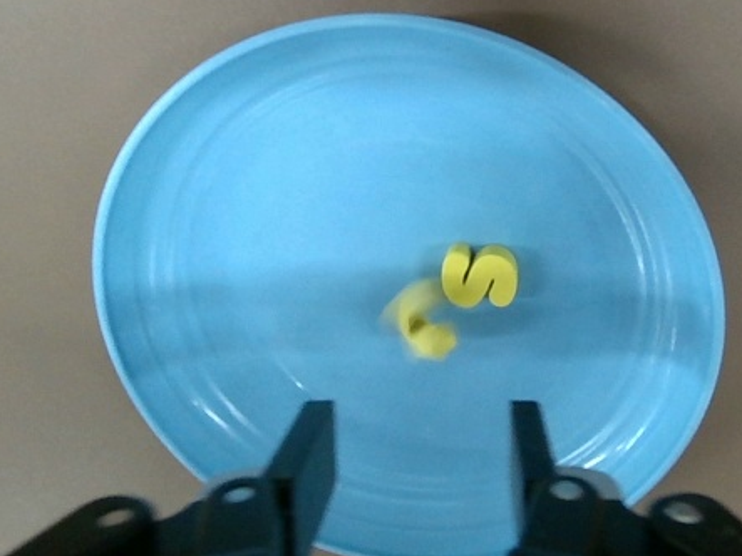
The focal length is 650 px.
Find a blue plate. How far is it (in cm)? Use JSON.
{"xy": [223, 200], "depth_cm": 20.9}
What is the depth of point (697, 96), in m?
0.192
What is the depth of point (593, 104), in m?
0.176
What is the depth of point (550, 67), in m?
0.171
